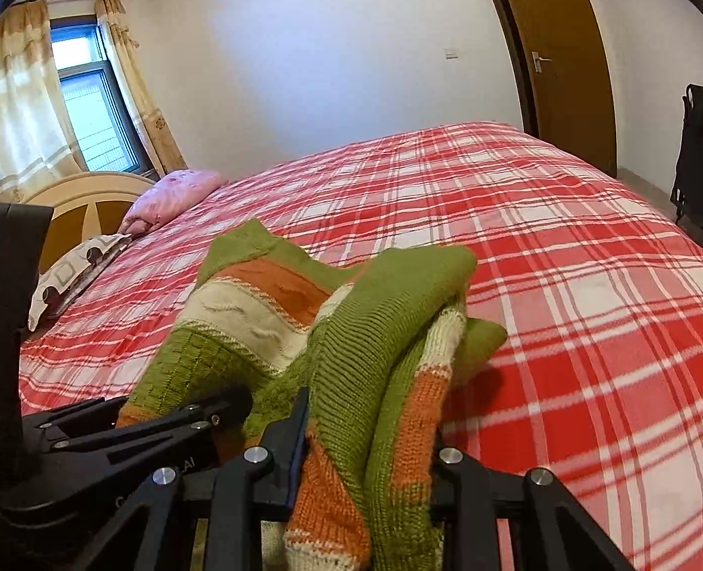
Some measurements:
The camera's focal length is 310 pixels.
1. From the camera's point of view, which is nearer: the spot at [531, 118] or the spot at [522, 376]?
spot at [522, 376]
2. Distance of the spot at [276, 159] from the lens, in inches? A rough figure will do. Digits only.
87
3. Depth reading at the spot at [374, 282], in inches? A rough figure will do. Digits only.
5
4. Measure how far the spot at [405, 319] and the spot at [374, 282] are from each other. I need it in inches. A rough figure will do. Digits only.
1
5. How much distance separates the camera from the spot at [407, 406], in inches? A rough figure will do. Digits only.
3
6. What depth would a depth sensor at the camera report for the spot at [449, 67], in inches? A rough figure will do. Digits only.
66
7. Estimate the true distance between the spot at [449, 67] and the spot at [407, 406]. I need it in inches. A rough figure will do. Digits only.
92
